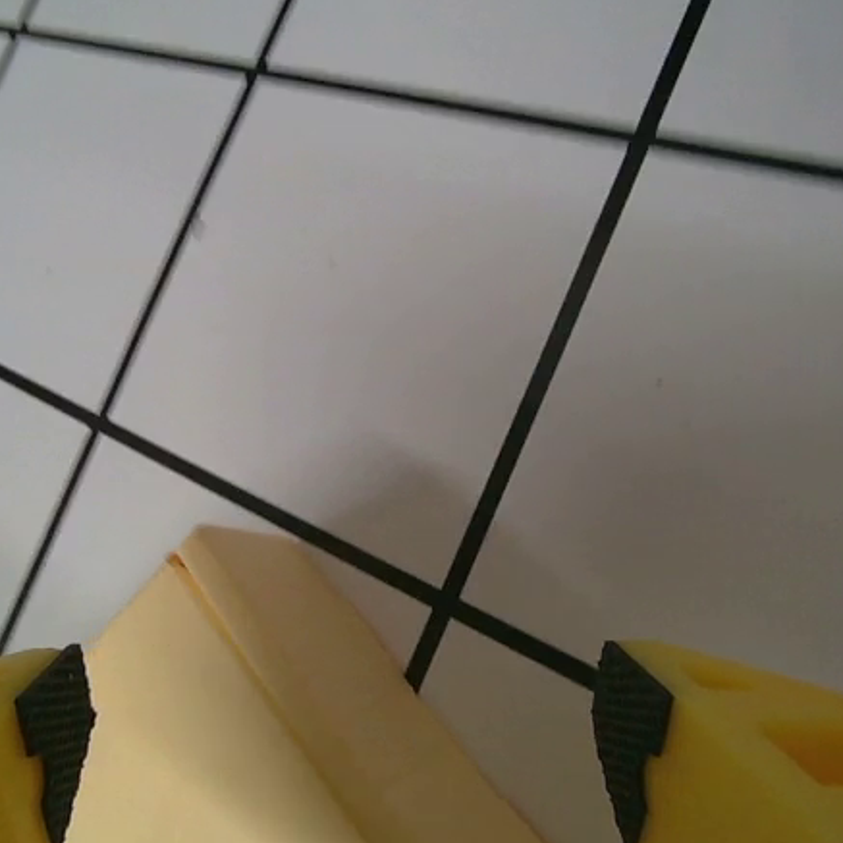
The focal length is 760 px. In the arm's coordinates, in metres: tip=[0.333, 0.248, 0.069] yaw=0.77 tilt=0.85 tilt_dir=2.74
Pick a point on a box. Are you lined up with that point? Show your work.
Box: pixel (288, 726)
Spot straight below the gripper: (465, 667)
Gap right in the image ≈ -0.016 m
Gap up in the image ≈ -0.007 m
Image right, in the arm's axes = (cos(yaw), sin(yaw)) = (cos(0.77), sin(0.77)) = (0.718, 0.696)
Image up, in the arm's axes = (-sin(yaw), cos(yaw)) = (-0.696, 0.718)
Move = gap right × image right + gap up × image up = -0.016 × (0.718, 0.696) + (-0.007) × (-0.696, 0.718) = (-0.007, -0.016) m
Goal = tip + move = (0.333, 0.248) + (-0.007, -0.016) = (0.326, 0.232) m
Length of the move = √((-0.007)² + (-0.016)²) = 0.017 m
Lined up (within 0.02 m)? 0.017 < 0.02, so yes
